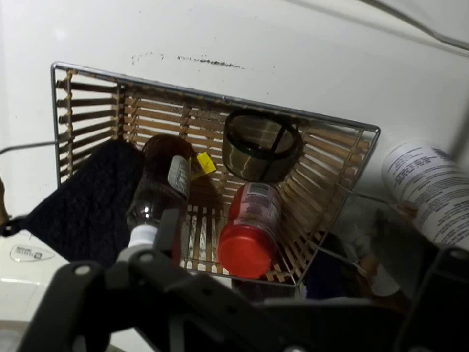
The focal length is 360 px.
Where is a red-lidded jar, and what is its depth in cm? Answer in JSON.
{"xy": [246, 250], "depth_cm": 40.7}
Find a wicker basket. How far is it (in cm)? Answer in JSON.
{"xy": [112, 105], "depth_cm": 43.3}
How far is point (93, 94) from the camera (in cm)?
39.7
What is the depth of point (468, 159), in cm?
50.0
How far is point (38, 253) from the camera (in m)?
0.574
